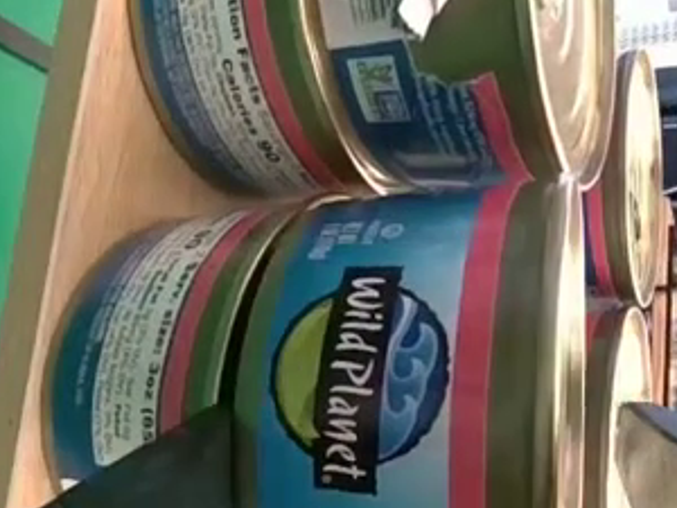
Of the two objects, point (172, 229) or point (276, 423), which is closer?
point (276, 423)

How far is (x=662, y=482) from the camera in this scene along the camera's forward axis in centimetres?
8.9

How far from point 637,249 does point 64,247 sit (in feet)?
0.558

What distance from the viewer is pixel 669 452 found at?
8.7cm

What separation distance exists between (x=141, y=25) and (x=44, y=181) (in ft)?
0.126

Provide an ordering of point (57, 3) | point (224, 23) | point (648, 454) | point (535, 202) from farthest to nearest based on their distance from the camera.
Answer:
point (57, 3) → point (224, 23) → point (535, 202) → point (648, 454)

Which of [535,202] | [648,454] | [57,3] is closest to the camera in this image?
[648,454]

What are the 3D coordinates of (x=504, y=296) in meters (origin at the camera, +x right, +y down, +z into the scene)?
(0.024, 0.006, 0.105)

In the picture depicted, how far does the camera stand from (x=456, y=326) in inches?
4.15

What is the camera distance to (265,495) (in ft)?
0.363

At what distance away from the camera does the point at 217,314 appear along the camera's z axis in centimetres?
12.3

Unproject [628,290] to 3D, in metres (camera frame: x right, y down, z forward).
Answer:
(0.089, 0.011, 0.221)

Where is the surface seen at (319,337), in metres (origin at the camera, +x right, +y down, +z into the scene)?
(-0.003, 0.013, 0.112)

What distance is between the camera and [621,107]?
21.3 centimetres

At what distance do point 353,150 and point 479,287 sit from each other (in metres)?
0.049

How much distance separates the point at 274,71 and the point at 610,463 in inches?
5.07

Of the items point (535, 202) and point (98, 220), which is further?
point (98, 220)

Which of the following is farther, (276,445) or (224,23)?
(224,23)

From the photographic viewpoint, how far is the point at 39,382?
136 mm

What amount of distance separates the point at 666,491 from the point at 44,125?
0.129 m

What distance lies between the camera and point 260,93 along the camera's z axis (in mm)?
145

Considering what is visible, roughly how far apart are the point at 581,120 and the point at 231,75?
0.233 feet

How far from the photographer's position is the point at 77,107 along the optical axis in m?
0.147
